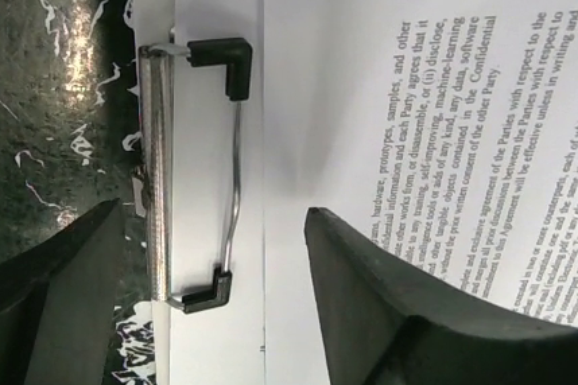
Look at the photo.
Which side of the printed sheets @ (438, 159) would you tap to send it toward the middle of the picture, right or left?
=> right
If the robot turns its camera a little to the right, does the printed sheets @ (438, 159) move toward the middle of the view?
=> yes
